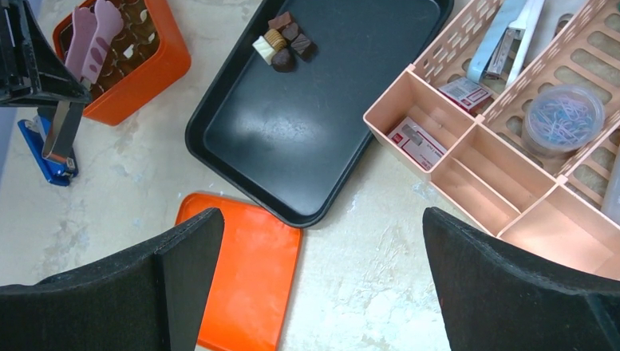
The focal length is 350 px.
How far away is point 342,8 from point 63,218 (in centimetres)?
55.2

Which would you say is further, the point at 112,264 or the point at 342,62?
the point at 342,62

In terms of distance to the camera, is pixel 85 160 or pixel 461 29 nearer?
pixel 461 29

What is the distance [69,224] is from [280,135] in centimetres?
39.4

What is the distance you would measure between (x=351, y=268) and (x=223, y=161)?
229mm

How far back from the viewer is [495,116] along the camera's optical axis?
0.343 m

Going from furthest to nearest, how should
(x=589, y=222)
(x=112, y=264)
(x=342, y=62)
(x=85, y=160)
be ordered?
(x=85, y=160), (x=342, y=62), (x=589, y=222), (x=112, y=264)

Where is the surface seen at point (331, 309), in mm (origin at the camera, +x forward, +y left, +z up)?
(399, -25, -156)

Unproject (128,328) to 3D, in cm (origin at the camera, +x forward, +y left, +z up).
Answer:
(8.0, 4.2, -3.5)

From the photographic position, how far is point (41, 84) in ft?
1.266

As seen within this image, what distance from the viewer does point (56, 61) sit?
40.7cm

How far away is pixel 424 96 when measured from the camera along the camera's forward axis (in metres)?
0.345

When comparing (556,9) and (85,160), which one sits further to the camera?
(85,160)

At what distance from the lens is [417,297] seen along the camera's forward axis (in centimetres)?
36.8

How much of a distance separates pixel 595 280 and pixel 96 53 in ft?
1.809

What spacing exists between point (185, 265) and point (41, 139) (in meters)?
0.654

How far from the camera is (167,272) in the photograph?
0.099 m

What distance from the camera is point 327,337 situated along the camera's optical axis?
1.296 feet

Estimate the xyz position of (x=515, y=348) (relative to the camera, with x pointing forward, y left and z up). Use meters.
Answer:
(0.075, -0.047, -0.039)

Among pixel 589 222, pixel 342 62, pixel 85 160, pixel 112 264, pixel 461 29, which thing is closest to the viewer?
pixel 112 264

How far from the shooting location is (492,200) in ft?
1.125

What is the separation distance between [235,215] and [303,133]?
140 millimetres

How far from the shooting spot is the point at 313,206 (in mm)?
429
